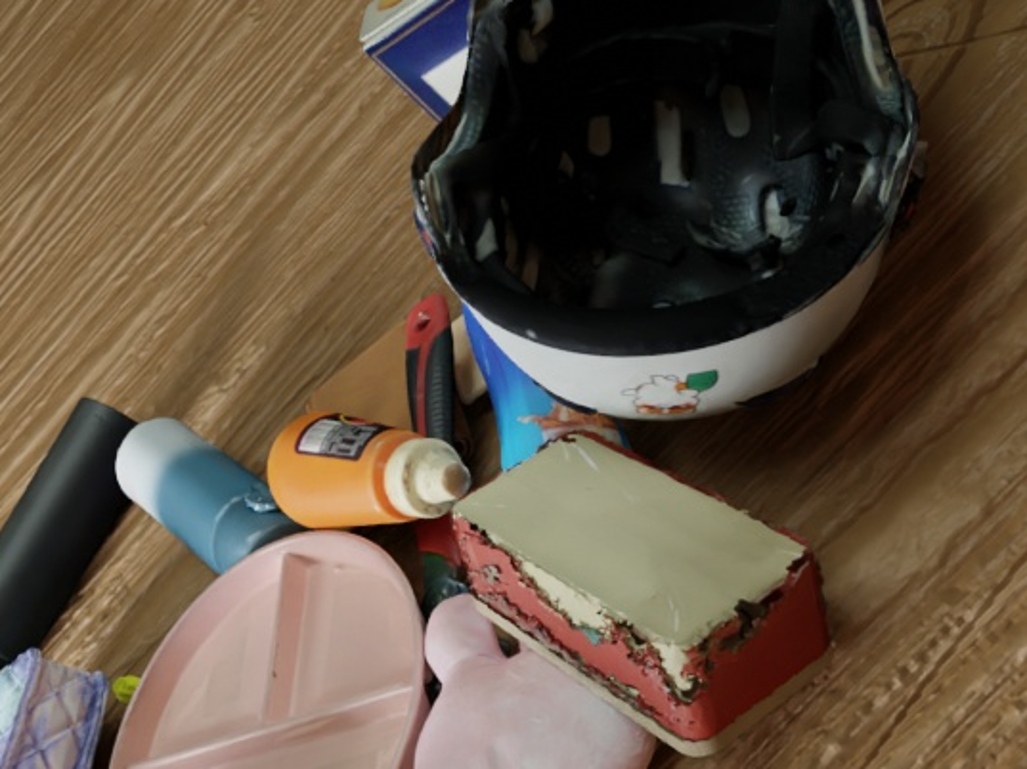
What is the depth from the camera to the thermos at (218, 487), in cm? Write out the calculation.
Opposite edges: (128, 432), (263, 547)
Actual span across the view ≈ 11.2 cm
Span in the image = √((263 − 128)² + (547 − 432)²) = 177 px
Focal length ≈ 1750 px
Distance = focal length × actual span / span in the image = 1750 × 11.2 / 177 = 110.7 cm
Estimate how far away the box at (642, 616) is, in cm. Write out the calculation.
Opposite edges: (495, 478), (790, 684)
Actual span across the view ≈ 15.6 cm
Span in the image = √((790 − 495)² + (684 − 478)²) = 360 px
Distance = focal length × actual span / span in the image = 1750 × 15.6 / 360 = 75.8 cm
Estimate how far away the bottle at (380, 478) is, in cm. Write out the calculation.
Opposite edges: (264, 471), (469, 471)
Actual span across the view ≈ 11.0 cm
Span in the image = 469 − 264 = 205 px
Distance = focal length × actual span / span in the image = 1750 × 11.0 / 205 = 93.9 cm
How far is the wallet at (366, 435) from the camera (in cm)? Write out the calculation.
Opposite edges: (428, 296), (426, 521)
Actual span across the view ≈ 13.5 cm
Span in the image = √((428 − 426)² + (521 − 296)²) = 225 px
Distance = focal length × actual span / span in the image = 1750 × 13.5 / 225 = 105.0 cm
